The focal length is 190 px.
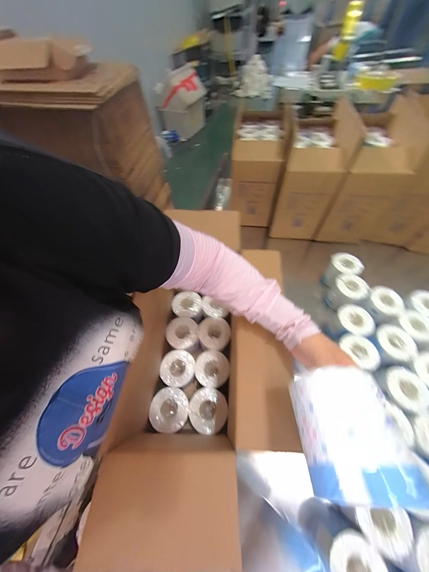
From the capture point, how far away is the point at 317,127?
0.820 m

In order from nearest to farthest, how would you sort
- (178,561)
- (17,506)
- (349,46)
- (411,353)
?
(17,506) → (178,561) → (411,353) → (349,46)

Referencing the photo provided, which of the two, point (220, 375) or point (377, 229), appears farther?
point (377, 229)

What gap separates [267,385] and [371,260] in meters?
1.065

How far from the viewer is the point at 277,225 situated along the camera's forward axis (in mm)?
913

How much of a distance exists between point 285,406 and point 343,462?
0.438ft

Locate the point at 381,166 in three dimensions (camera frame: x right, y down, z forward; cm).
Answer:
(61.9, -44.5, 70.7)

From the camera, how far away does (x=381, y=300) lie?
0.633 m

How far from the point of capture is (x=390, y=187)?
67.8 centimetres

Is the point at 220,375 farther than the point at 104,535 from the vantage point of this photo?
Yes

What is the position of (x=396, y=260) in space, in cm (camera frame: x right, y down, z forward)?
(92.0, -13.0, 96.0)

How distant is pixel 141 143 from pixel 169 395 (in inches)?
58.45

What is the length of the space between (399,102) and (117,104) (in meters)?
1.264

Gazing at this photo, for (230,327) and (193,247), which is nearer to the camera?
(193,247)

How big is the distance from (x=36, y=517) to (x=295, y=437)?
0.291m

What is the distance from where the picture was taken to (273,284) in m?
0.328

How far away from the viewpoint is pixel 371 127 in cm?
78.3

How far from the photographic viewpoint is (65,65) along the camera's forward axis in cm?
73.8

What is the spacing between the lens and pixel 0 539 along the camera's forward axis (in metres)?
0.145

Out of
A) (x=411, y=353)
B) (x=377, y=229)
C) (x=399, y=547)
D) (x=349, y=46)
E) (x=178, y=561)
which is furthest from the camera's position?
(x=349, y=46)

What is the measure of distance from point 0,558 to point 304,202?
3.290 ft

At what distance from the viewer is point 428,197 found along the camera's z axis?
690 mm

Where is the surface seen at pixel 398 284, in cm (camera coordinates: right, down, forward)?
(100.1, -1.1, 103.4)
